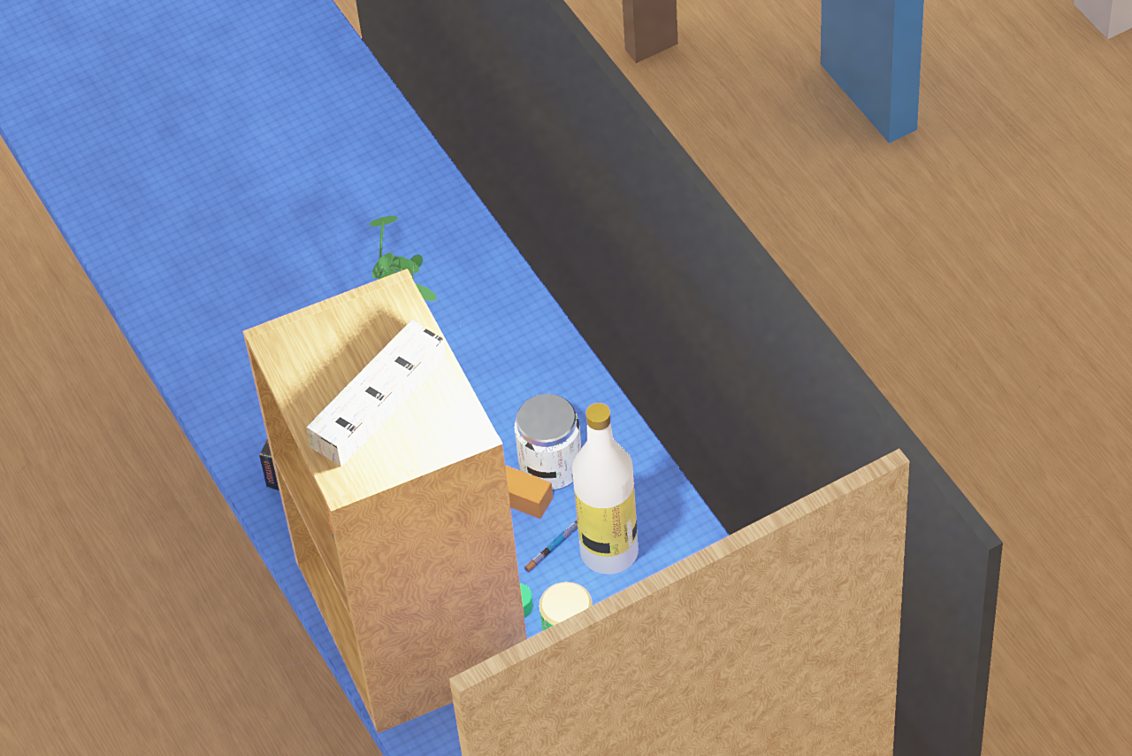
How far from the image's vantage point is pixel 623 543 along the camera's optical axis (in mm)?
3878

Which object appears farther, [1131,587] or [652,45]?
[652,45]

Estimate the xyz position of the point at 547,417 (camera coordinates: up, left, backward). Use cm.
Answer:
(-5.1, 2.4, -394.4)

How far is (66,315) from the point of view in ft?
17.80

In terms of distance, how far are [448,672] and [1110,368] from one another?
1.86 meters

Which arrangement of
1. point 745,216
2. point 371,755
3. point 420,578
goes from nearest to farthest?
point 420,578 → point 371,755 → point 745,216

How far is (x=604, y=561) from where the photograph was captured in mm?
3901

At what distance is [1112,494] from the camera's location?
5.06 m

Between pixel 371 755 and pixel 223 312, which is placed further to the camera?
pixel 371 755

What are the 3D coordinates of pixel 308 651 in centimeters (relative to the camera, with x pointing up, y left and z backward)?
(-44.8, 42.3, -496.8)

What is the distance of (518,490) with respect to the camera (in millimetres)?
3964

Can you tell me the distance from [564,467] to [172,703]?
3.991 ft

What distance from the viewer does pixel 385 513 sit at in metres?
3.46

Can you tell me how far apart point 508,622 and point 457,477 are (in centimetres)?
33.6

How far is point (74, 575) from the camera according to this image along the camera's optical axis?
5084 millimetres

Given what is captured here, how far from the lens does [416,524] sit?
349.8cm

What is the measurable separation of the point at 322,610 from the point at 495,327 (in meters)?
0.51
